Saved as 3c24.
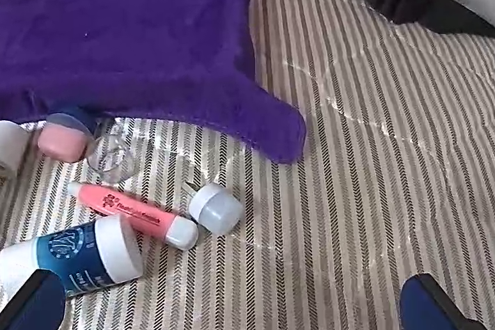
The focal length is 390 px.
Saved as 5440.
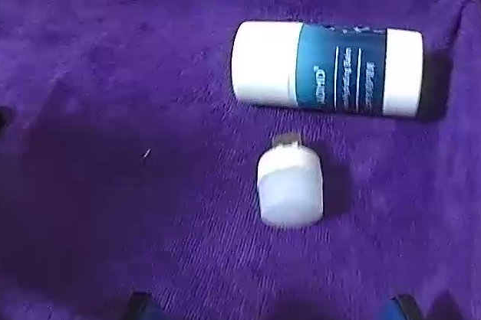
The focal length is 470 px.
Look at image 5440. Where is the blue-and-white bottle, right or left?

Right

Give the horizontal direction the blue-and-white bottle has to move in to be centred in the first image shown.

Right

